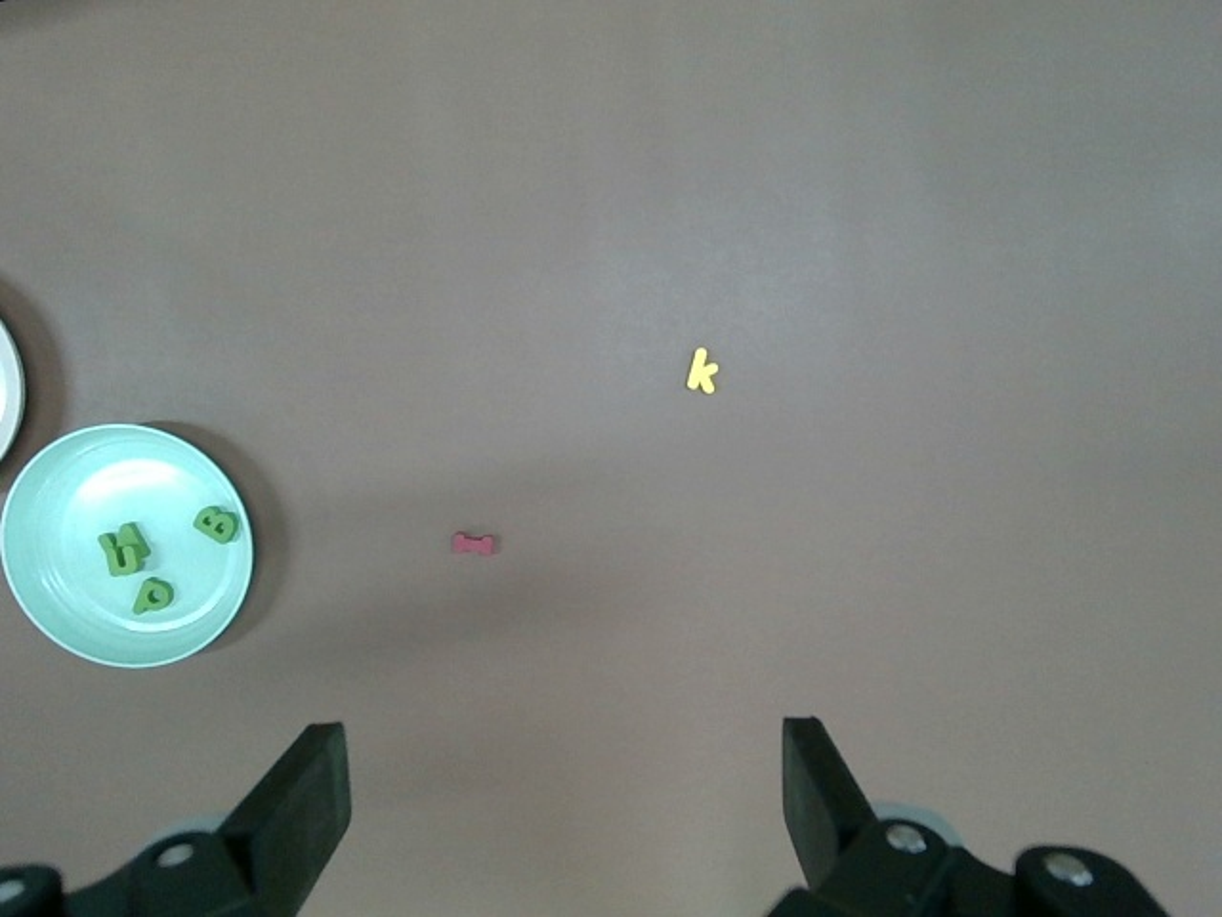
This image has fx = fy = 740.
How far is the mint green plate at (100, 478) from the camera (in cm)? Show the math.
Actual size ≈ 19.9 cm
Edge pixels: (36, 456), (216, 635)
Size in the image = √((216 - 36)² + (635 - 456)²) = 254 px
Depth = focal length × actual size / size in the image = 740 × 19.9 / 254 = 58.0 cm
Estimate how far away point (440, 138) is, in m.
0.58
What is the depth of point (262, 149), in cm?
57.8
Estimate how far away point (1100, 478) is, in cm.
62.0
